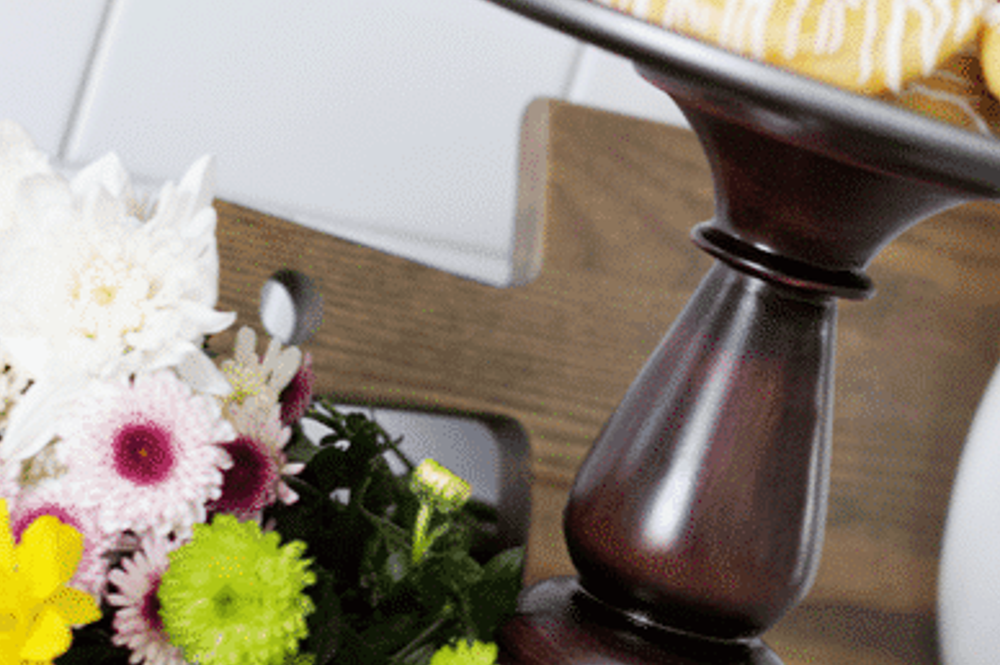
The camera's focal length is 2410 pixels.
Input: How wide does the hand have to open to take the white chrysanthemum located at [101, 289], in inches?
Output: 3.2
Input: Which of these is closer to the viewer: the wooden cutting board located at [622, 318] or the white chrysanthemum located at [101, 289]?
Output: white chrysanthemum
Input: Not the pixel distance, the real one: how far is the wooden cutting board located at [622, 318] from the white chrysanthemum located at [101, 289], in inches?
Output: 9.6
